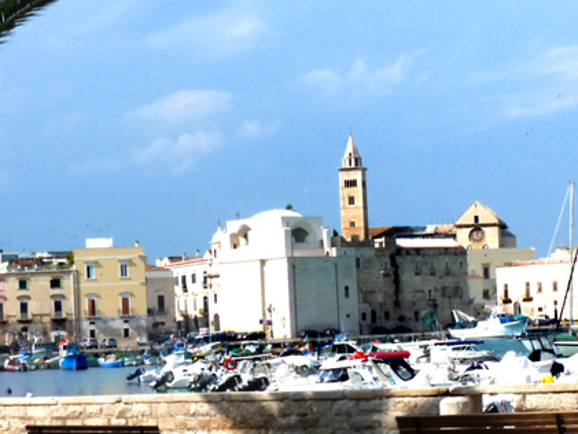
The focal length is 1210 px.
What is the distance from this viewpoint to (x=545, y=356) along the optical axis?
55544 mm

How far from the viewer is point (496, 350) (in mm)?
67722

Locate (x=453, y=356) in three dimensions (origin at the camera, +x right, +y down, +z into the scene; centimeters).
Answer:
(698, 591, 5086)

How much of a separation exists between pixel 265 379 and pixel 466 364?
302 inches

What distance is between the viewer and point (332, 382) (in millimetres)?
40935

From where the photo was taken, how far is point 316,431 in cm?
1551

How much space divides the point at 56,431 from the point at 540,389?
231 inches

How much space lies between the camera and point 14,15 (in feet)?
46.9

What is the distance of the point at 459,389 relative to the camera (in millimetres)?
15084

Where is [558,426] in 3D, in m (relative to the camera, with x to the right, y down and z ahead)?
(2.39, 1.86, 10.59)

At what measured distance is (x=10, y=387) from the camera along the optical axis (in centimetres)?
7157

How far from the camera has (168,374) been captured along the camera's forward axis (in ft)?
204

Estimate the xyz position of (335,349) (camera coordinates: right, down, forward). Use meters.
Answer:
(2.60, 7.37, 67.16)

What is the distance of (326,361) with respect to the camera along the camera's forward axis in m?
52.1

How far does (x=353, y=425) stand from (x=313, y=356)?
4727 cm

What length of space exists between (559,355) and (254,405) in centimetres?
4290

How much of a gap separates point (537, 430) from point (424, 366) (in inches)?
1424
